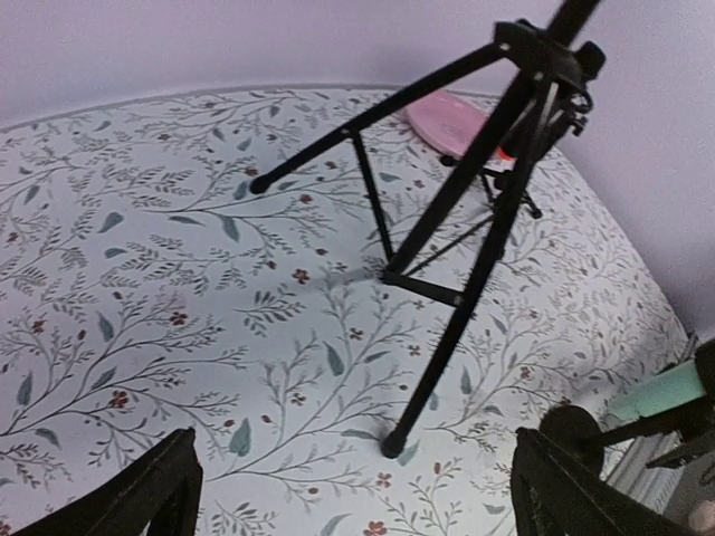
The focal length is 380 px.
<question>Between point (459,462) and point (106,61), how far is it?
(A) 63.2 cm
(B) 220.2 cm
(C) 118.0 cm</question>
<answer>A</answer>
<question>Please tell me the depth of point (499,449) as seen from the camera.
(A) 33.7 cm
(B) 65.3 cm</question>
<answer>A</answer>
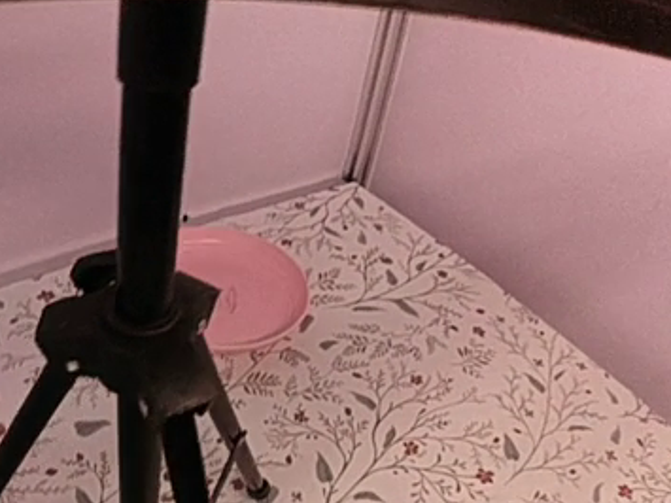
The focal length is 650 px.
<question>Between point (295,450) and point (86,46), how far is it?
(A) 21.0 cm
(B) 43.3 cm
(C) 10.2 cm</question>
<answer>B</answer>
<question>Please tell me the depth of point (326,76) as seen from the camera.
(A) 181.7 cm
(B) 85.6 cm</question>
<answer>B</answer>
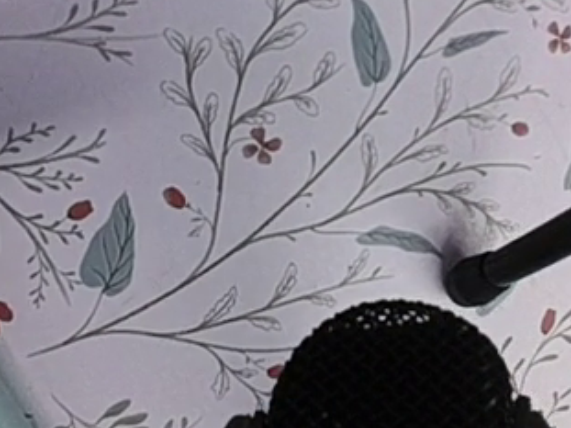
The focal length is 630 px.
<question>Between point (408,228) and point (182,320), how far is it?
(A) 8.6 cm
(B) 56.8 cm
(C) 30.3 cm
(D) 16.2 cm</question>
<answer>A</answer>
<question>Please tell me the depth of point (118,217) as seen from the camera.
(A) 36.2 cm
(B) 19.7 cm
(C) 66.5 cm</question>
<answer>B</answer>
